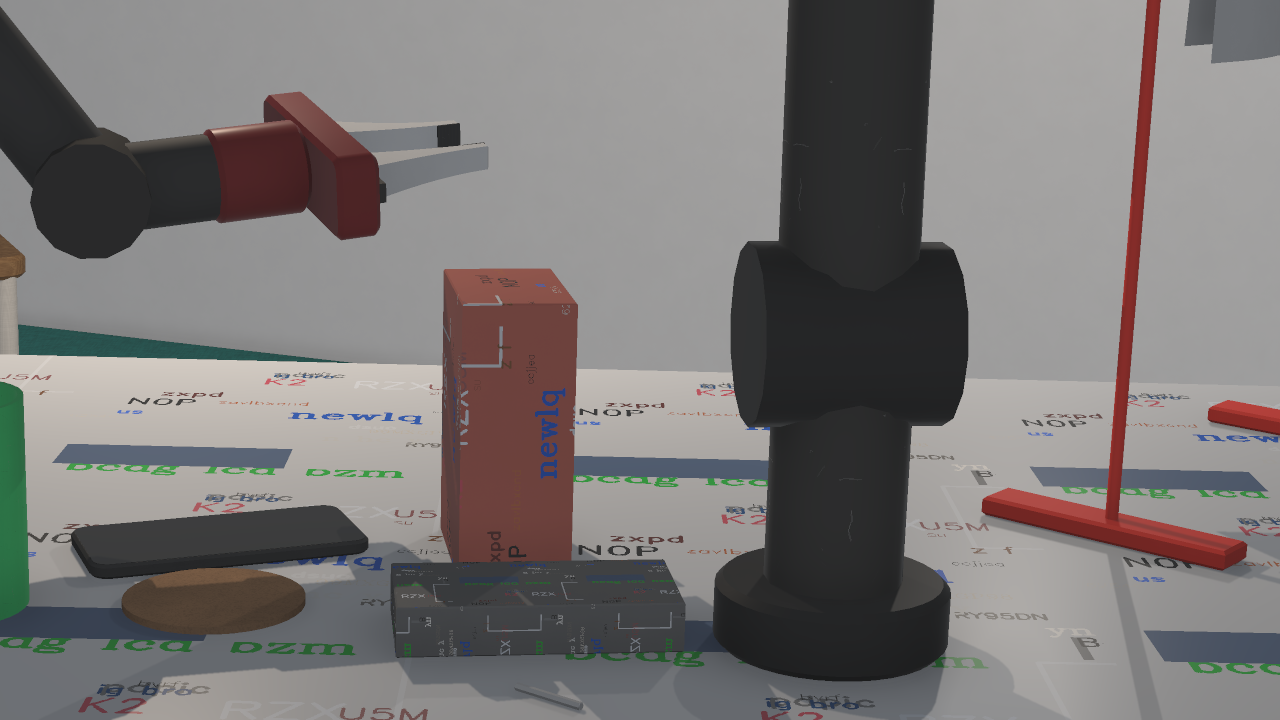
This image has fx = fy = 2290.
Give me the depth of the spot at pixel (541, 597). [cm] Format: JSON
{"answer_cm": 115.4}
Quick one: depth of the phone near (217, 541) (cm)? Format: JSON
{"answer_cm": 128.5}
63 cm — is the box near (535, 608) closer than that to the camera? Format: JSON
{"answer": false}
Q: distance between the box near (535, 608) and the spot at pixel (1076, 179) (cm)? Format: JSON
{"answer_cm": 290.7}
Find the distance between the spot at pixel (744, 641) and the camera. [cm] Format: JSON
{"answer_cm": 114.0}
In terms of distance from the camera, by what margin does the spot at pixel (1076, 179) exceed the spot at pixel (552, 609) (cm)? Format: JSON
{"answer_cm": 276.0}
